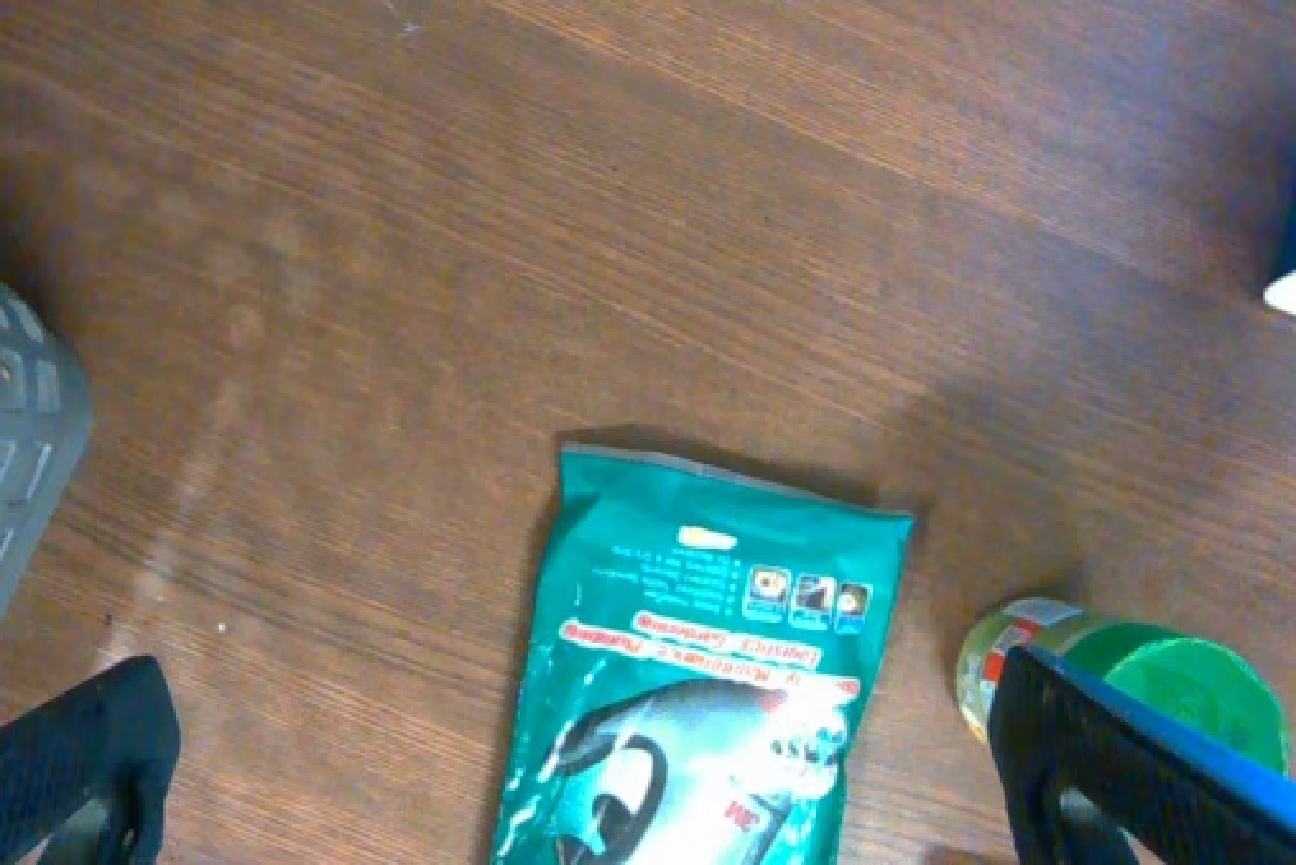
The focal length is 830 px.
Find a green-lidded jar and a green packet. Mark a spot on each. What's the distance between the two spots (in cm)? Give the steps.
Green-lidded jar: at (1162, 664), depth ≈ 25.6 cm
Green packet: at (720, 575), depth ≈ 31.1 cm
Difference across the image ≈ 13.0 cm
Depth difference = 31.1 − 25.6 = 5.5 cm
Straight-line distance = √(difference across the image² + depth difference²) = √(13.0² + 5.5²) = 14.1 cm
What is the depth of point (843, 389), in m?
0.345
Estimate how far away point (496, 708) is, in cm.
32.7
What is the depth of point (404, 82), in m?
0.348
